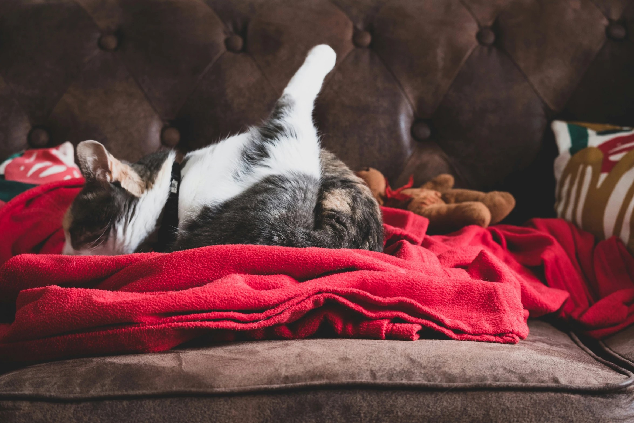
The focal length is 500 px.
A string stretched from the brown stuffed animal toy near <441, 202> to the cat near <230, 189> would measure 13.5 in.
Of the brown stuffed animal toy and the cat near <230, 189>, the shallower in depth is the cat.
